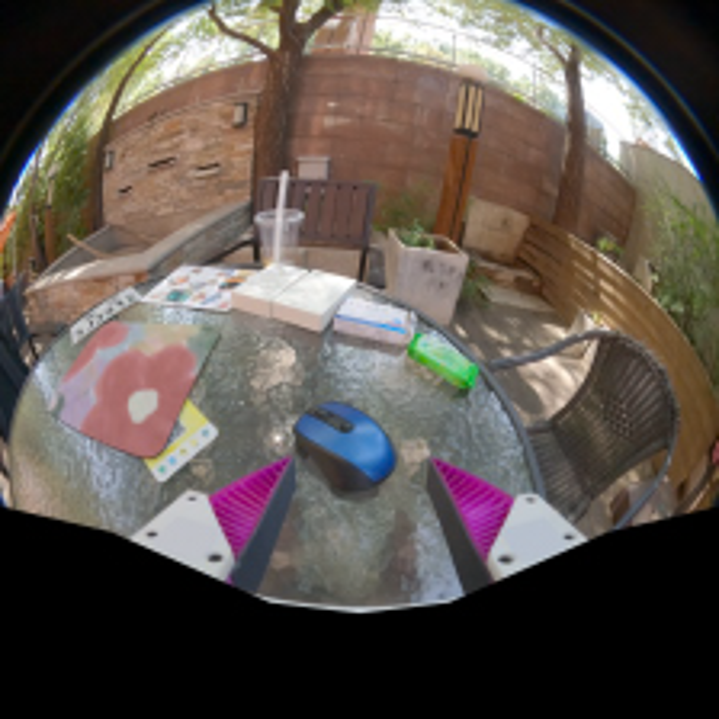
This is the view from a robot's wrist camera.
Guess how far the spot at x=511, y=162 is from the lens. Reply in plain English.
The depth of the spot at x=511, y=162 is 2.39 metres.

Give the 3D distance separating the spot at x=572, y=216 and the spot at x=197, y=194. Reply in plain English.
The estimated distance from the spot at x=197, y=194 to the spot at x=572, y=216 is 4.26 metres.

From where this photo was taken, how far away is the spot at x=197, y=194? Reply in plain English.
The spot at x=197, y=194 has a depth from the camera of 2.41 metres.

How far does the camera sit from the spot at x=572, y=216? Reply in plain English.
In this image, the depth of the spot at x=572, y=216 is roughly 2.08 metres.

